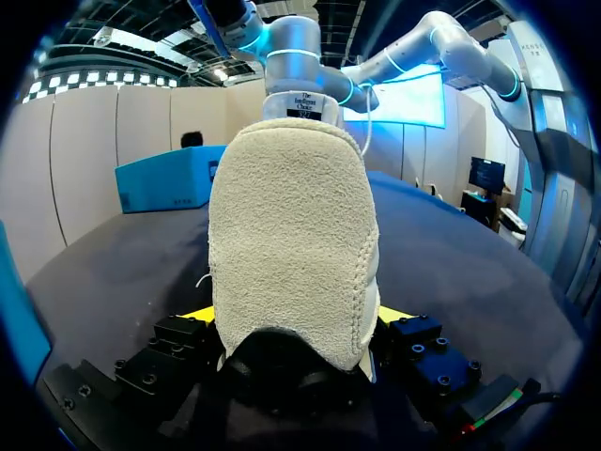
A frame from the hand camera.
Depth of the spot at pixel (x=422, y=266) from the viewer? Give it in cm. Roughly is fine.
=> 19 centimeters.
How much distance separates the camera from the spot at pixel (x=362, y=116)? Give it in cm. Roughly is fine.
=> Maybe 167 centimeters.
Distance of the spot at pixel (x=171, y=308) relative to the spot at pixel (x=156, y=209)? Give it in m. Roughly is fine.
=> About 0.39 meters apart.
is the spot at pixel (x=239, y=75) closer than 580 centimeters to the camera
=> yes
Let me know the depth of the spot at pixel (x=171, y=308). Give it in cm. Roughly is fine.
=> The spot at pixel (x=171, y=308) sits about 14 centimeters away.
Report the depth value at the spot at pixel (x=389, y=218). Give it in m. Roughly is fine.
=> The camera is 0.33 meters from the spot at pixel (x=389, y=218).
